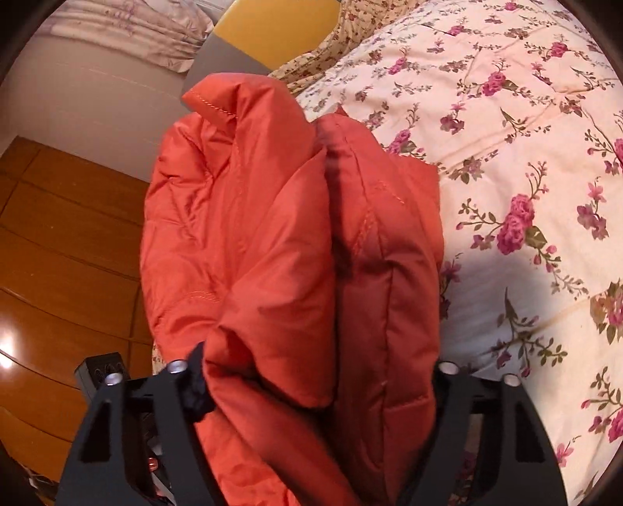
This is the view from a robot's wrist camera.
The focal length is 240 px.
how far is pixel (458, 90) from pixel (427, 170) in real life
9.2 centimetres

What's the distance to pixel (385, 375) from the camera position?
7.2 centimetres

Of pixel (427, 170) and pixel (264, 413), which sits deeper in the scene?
Pixel (427, 170)

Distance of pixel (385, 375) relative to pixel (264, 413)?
4.3 centimetres

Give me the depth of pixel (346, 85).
24.9 centimetres

